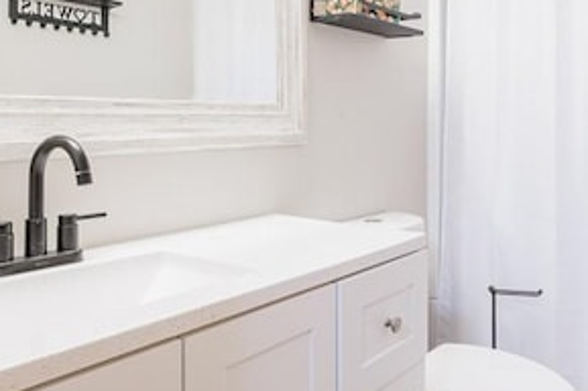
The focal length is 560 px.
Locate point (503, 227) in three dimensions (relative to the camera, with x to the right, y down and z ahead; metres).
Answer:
(0.81, 0.12, 2.07)

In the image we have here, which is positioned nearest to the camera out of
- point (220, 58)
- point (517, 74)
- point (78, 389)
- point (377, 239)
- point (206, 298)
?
point (78, 389)

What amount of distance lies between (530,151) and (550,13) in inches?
20.4

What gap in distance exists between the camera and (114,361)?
2.49ft

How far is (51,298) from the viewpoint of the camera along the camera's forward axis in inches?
43.6

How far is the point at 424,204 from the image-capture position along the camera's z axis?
227 cm

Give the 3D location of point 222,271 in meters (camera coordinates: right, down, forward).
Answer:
(-0.12, 0.14, 1.12)

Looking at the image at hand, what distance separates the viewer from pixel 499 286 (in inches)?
82.7

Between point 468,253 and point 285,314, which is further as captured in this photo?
point 468,253

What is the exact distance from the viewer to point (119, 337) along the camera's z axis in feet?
2.47

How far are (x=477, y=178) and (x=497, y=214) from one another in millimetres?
168

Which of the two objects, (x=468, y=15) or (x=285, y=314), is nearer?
(x=285, y=314)

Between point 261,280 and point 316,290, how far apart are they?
0.35 ft

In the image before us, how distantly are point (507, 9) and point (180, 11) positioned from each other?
1.26 meters

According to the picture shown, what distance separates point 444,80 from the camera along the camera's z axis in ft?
7.21

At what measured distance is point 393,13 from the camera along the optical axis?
1731 mm

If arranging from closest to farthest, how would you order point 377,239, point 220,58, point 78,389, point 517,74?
1. point 78,389
2. point 377,239
3. point 220,58
4. point 517,74

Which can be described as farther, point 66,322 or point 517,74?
point 517,74

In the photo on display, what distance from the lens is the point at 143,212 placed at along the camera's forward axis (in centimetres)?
137

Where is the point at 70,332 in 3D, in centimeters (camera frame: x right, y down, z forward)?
(-25, 16, 76)

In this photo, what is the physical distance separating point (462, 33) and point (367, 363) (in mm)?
1500

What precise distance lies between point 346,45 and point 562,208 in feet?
3.20

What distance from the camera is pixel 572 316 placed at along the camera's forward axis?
1.92 m
